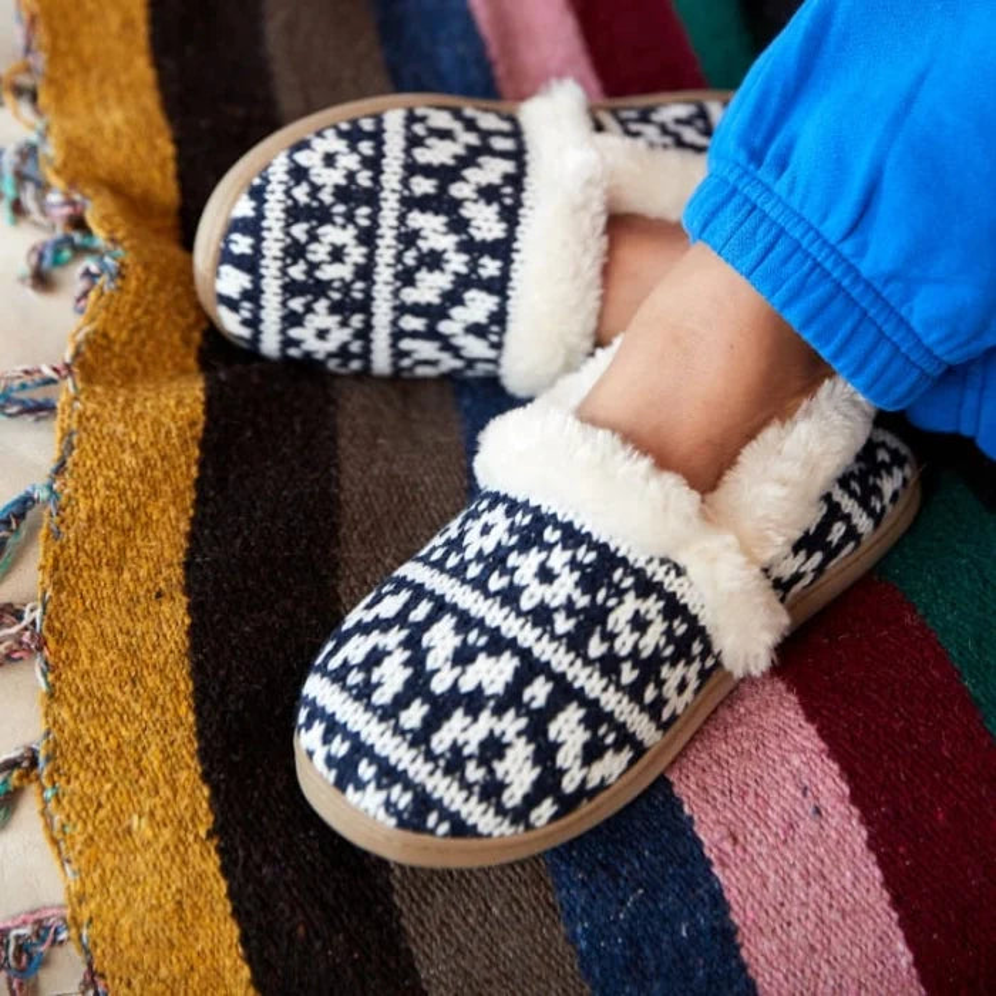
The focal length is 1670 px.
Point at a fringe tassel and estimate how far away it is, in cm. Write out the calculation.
Location: (56, 256)
Opposite edges: (22, 278), (93, 234)
Size in the image = sqrt((93 - 22)^2 + (278 - 234)^2) = 84 px
Real size ≈ 3.3 cm
Depth = focal length * real size / size in the image = 1670 * 3.3 / 84 = 65.6 cm
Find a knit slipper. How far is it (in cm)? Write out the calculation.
Location: (581, 623)
Opposite edges: (312, 803), (884, 431)
Size in the image = sqrt((884 - 312)^2 + (803 - 431)^2) = 682 px
Real size ≈ 22.0 cm
Depth = focal length * real size / size in the image = 1670 * 22.0 / 682 = 53.9 cm
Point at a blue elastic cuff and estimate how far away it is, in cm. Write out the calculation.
Location: (811, 285)
Opposite edges: (703, 182), (919, 393)
Size in the image = sqrt((919 - 703)^2 + (393 - 182)^2) = 302 px
Real size ≈ 9.8 cm
Depth = focal length * real size / size in the image = 1670 * 9.8 / 302 = 54.2 cm
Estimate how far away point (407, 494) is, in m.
0.620
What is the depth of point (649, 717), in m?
0.537
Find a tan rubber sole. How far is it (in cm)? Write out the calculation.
Location: (611, 796)
Opposite edges: (380, 855), (918, 505)
Size in the image = sqrt((918 - 380)^2 + (855 - 505)^2) = 642 px
Real size ≈ 20.2 cm
Depth = focal length * real size / size in the image = 1670 * 20.2 / 642 = 52.5 cm
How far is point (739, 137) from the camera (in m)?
0.534
